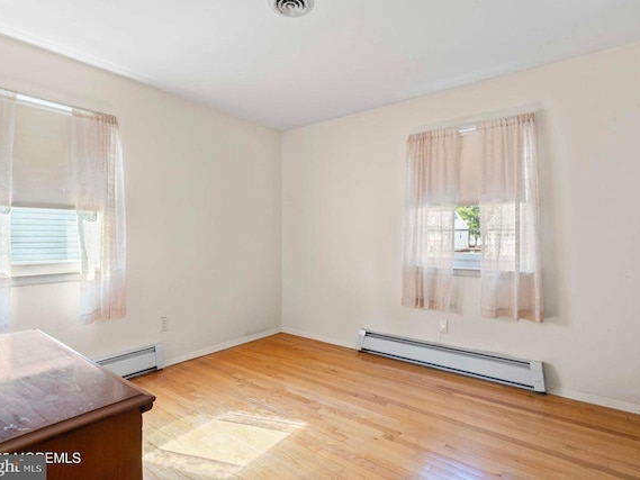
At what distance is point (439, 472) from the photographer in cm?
175

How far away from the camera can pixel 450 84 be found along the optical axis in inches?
120

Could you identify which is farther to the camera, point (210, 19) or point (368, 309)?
point (368, 309)

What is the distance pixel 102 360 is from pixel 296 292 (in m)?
2.09

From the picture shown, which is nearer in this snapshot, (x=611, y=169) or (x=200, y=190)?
(x=611, y=169)

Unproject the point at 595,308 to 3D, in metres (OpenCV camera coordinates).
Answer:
(1.99, 0.49, 2.47)

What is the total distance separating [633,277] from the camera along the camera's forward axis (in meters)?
2.35

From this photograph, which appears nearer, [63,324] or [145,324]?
[63,324]

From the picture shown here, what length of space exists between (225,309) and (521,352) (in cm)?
282

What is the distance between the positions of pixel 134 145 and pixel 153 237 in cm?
80

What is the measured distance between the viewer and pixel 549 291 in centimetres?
263

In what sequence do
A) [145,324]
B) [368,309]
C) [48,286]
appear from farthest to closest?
[368,309] > [145,324] > [48,286]

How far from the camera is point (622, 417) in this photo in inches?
89.2

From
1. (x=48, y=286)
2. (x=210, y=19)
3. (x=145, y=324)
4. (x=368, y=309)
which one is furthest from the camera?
(x=368, y=309)

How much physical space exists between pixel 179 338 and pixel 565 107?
3.81m

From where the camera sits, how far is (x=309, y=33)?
228 cm

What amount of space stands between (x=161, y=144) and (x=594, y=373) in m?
3.94

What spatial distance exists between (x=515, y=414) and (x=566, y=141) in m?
2.00

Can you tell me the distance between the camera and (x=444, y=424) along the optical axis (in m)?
2.20

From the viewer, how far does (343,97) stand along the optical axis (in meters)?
3.31

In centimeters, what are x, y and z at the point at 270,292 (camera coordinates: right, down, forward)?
(-60, 64, 429)

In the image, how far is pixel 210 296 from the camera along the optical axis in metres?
3.64

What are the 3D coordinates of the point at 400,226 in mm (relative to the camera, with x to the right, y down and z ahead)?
(803, -134, 3434)
